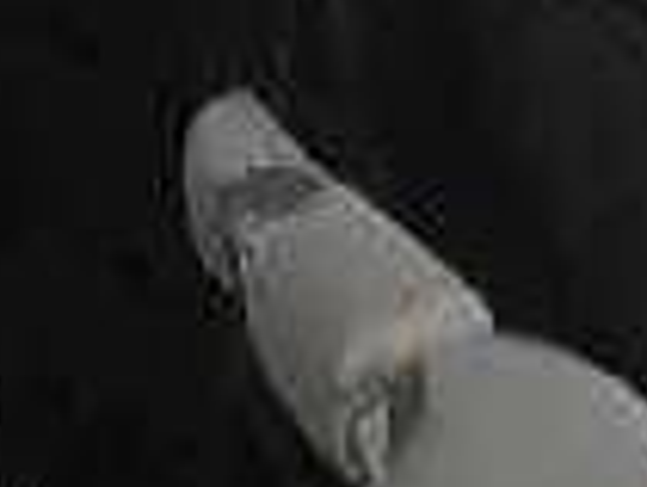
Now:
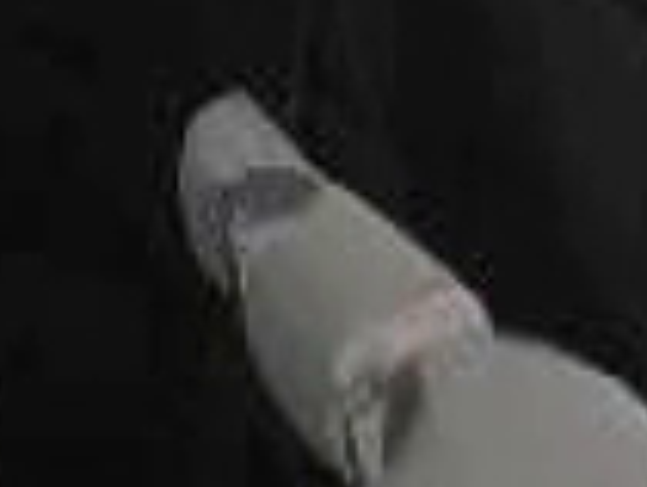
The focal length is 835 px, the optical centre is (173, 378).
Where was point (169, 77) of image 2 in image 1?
[170, 74]
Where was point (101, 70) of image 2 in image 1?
[91, 63]
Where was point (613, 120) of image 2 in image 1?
[608, 119]
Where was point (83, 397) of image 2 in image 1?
[70, 394]
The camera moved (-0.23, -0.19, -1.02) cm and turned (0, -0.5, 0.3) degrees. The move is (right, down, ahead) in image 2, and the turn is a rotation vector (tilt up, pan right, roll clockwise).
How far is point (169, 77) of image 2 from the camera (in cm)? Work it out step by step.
Same point in image 1: (170, 74)
Lens distortion: too large to triangulate
Estimated depth ≈ 73.0 cm
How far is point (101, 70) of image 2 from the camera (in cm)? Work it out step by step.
Same point in image 1: (91, 63)
Lens distortion: too large to triangulate
Estimated depth ≈ 71.1 cm
